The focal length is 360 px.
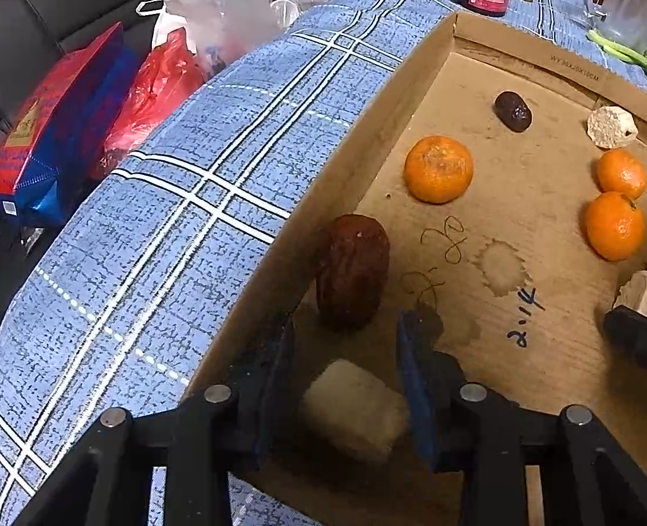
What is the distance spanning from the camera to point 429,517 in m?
0.100

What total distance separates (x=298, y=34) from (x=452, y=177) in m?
0.172

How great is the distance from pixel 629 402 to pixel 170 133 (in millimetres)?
275

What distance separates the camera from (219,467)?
0.059 metres

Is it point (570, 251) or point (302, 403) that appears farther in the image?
point (570, 251)

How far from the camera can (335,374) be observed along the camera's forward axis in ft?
0.411

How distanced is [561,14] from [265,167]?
17.96 inches

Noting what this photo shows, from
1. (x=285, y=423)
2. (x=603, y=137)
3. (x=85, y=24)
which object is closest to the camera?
(x=285, y=423)

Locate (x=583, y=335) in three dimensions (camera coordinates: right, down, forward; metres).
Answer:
(0.115, 0.035, 0.127)

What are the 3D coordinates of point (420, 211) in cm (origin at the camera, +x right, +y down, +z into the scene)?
(4.5, -2.3, 16.0)

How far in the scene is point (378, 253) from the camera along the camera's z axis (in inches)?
5.07

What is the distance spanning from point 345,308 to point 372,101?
92 mm

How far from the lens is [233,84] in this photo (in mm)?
205

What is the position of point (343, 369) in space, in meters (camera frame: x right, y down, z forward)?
(0.007, 0.039, 0.126)

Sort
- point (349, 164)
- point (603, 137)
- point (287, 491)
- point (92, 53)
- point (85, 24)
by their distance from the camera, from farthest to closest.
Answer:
point (85, 24) → point (92, 53) → point (603, 137) → point (349, 164) → point (287, 491)

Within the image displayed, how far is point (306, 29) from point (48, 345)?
26.6cm

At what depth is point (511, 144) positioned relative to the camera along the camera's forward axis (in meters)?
0.181

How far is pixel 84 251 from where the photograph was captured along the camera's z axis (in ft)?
0.472

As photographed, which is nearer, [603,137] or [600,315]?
[600,315]

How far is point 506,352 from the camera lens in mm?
127

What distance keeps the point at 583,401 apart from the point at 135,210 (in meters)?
0.220

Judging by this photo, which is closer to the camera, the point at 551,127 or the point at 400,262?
the point at 400,262

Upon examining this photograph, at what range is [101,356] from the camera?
0.124 meters
